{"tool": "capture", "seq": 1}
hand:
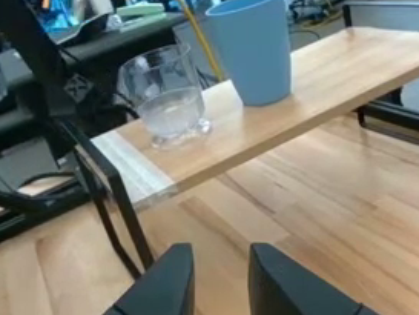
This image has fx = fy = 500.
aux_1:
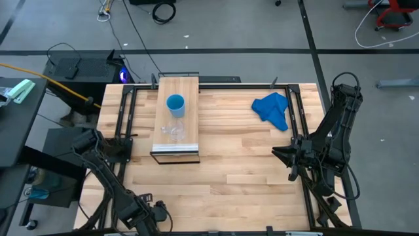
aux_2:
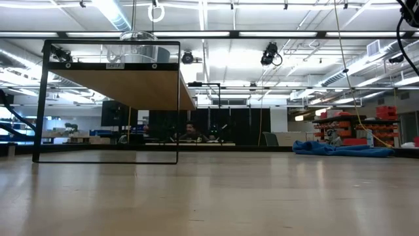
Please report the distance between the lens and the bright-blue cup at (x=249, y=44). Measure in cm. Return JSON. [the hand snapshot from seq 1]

{"value_cm": 49.4}

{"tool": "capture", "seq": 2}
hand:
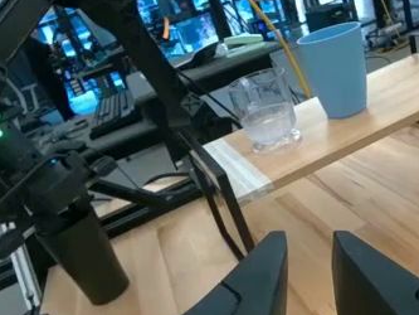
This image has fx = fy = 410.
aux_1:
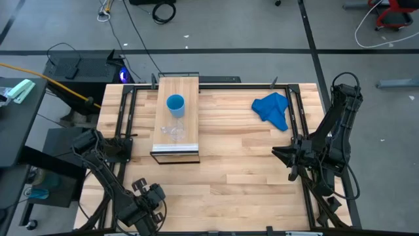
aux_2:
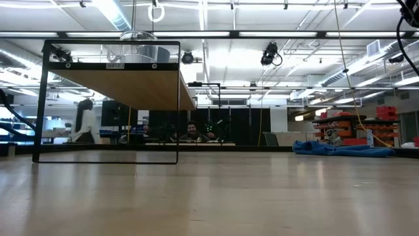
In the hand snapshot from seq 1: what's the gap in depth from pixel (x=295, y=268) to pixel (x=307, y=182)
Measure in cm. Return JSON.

{"value_cm": 56.8}

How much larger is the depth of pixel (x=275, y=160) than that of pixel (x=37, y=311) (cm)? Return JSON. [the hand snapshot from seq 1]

{"value_cm": 17.2}

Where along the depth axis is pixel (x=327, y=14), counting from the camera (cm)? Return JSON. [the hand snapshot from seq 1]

{"value_cm": 419.7}

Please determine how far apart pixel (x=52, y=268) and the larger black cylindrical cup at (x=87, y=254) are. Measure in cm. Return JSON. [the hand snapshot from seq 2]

{"value_cm": 22.8}

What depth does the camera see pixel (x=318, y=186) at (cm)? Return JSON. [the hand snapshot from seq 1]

{"value_cm": 64.3}

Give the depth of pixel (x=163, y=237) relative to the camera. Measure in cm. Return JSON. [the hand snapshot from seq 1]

{"value_cm": 63.4}

